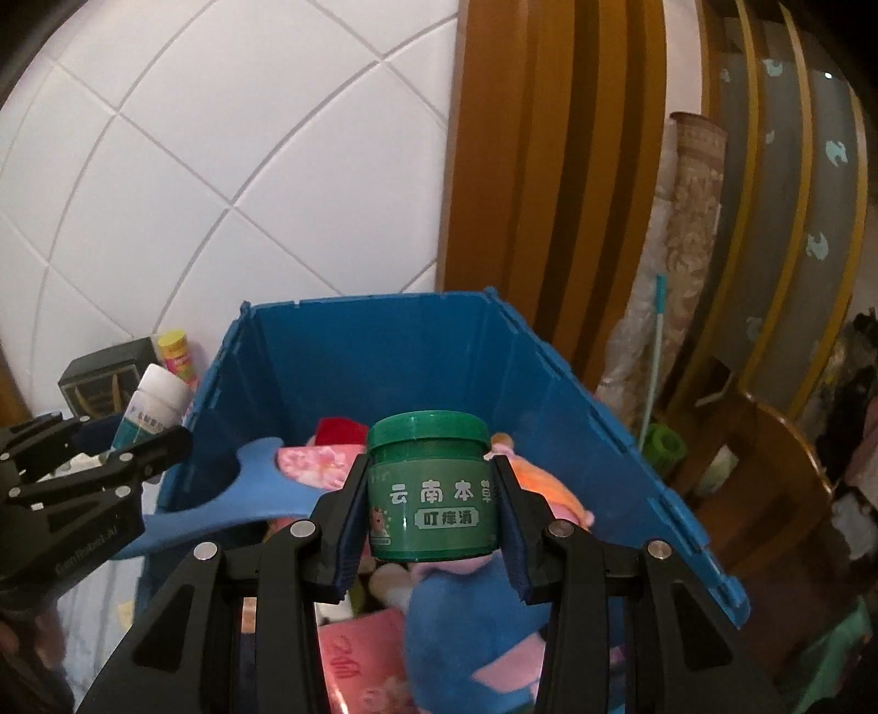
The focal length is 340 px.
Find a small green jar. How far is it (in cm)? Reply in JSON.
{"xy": [431, 481], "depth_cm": 9.0}
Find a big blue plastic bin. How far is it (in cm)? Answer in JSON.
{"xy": [367, 360], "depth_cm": 56.2}
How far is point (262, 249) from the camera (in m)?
0.607
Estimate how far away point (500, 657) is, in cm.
11.2
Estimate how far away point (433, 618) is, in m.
0.141
